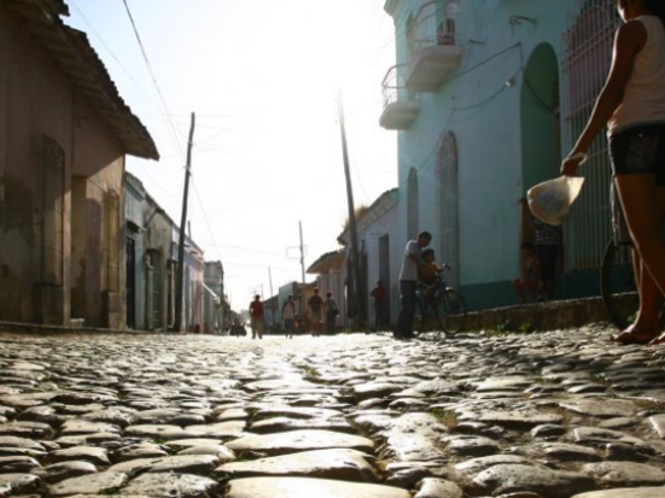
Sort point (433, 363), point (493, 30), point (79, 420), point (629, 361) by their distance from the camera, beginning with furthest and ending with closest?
1. point (493, 30)
2. point (433, 363)
3. point (629, 361)
4. point (79, 420)

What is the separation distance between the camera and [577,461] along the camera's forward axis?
1936 millimetres

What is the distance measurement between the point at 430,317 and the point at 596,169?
10.8ft

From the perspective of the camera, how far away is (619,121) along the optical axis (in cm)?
427

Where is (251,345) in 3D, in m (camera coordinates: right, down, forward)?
(-1.01, 1.21, 10.49)

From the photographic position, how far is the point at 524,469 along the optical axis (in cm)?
185

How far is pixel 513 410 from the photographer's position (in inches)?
109

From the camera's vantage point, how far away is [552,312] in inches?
325

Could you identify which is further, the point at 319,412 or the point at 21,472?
the point at 319,412

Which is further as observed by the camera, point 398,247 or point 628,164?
point 398,247

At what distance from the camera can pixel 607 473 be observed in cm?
181

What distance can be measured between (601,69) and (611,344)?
16.7 ft

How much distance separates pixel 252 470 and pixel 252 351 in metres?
6.36

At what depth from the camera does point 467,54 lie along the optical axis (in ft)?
47.8

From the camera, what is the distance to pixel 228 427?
264 cm

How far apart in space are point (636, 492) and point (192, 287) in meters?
40.5

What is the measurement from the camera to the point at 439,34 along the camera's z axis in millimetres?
15528

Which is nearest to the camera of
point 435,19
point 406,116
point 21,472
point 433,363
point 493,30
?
point 21,472

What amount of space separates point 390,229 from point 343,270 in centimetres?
1435

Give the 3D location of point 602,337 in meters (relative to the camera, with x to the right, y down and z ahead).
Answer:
(1.85, 0.60, 5.76)

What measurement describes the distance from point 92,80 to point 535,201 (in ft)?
33.3

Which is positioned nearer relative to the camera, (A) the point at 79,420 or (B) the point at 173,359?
(A) the point at 79,420

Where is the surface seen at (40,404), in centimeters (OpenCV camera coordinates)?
(-109, 58, 311)
